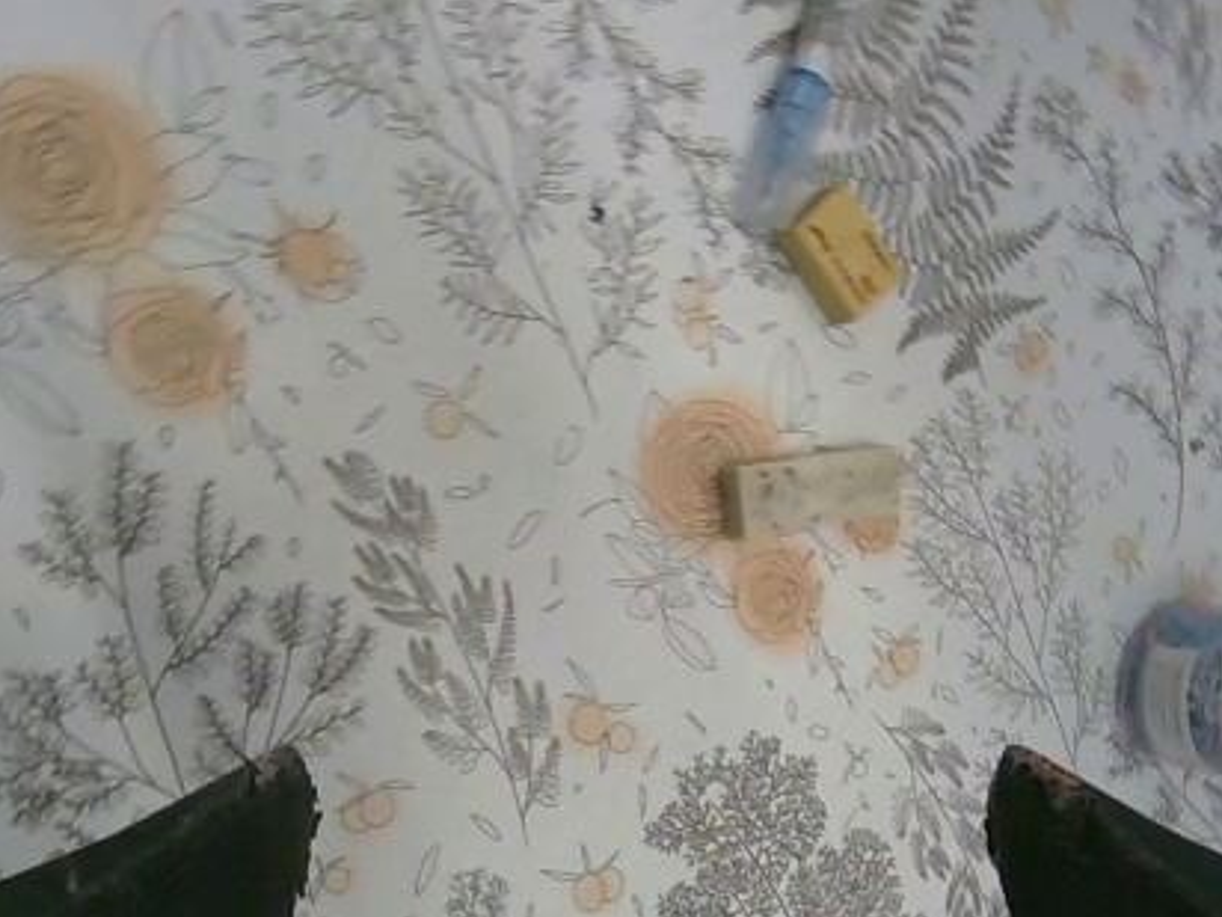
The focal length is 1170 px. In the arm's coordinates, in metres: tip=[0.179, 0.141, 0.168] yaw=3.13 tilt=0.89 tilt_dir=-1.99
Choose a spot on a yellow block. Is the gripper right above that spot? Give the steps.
Yellow block: at (837, 256)
Going straight down, the gripper lands at: (378, 655)
Gap right in the image: about 0.125 m
Gap up in the image: about 0.106 m
Image right, in the arm's axes = (cos(yaw), sin(yaw)) = (cos(3.13), sin(3.13)) = (-1.000, 0.012)
Image up, in the arm's axes = (-sin(yaw), cos(yaw)) = (-0.012, -1.000)
Move = gap right * image right + gap up * image up = 0.125 * (-1.000, 0.012) + 0.106 * (-0.012, -1.000) = (-0.126, -0.104) m
Goal = tip + move = (0.179, 0.141) + (-0.126, -0.104) = (0.053, 0.037) m
Length of the move = sqrt((-0.126)^2 + (-0.104)^2) = 0.163 m
Lined up (within 0.02 m)? 0.163 >= 0.02, so no
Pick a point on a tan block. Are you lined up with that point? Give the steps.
Tan block: at (808, 488)
Going straight down, the gripper lands at: (378, 655)
Gap right in the image: about 0.118 m
Gap up in the image: about 0.042 m
Image right, in the arm's axes = (cos(yaw), sin(yaw)) = (cos(3.13), sin(3.13)) = (-1.000, 0.012)
Image up, in the arm's axes = (-sin(yaw), cos(yaw)) = (-0.012, -1.000)
Move = gap right * image right + gap up * image up = 0.118 * (-1.000, 0.012) + 0.042 * (-0.012, -1.000) = (-0.119, -0.041) m
Goal = tip + move = (0.179, 0.141) + (-0.119, -0.041) = (0.060, 0.100) m
Length of the move = sqrt((-0.119)^2 + (-0.041)^2) = 0.126 m
Lined up (within 0.02 m)? 0.126 >= 0.02, so no
